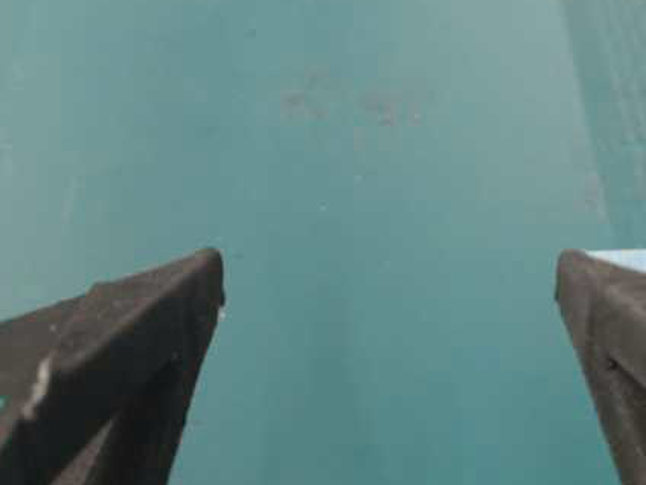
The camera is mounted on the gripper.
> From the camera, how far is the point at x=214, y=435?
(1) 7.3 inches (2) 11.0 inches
2
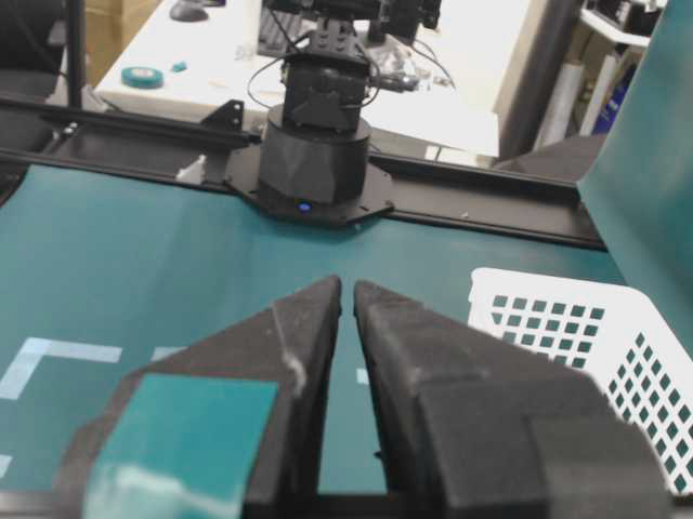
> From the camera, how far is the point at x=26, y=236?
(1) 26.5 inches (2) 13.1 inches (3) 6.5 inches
1
